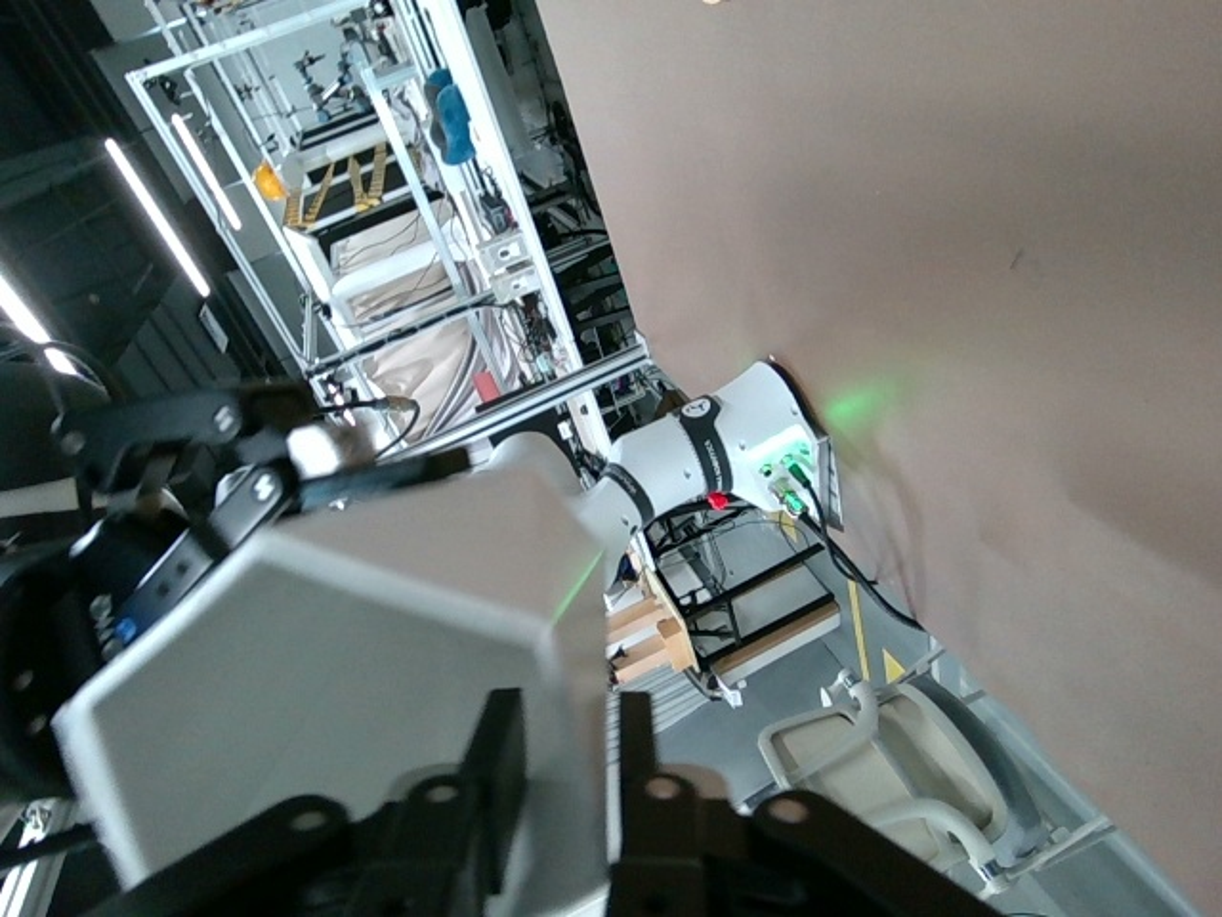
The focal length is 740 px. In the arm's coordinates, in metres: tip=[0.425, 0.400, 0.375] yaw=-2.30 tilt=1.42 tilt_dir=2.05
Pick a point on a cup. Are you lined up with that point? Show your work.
Cup: pixel (363, 669)
Spot straight below the gripper: (595, 717)
Offset right in the picture: about -0.031 m
Offset up in the picture: about 0.000 m
Picture right, in the arm's axes = (cos(yaw), sin(yaw)) = (cos(-2.30), sin(-2.30)) = (-0.666, -0.746)
Picture up, in the arm's axes = (-sin(yaw), cos(yaw)) = (0.746, -0.666)
Move = offset right * picture right + offset up * picture up = -0.031 * (-0.666, -0.746) + 0.000 * (0.746, -0.666) = (0.021, 0.023) m
Target = tip + move = (0.425, 0.400) + (0.021, 0.023) = (0.446, 0.423) m
Distance to move = sqrt(0.021^2 + 0.023^2) = 0.031 m
Lined up (within 0.02 m)? 0.031 >= 0.02, so no
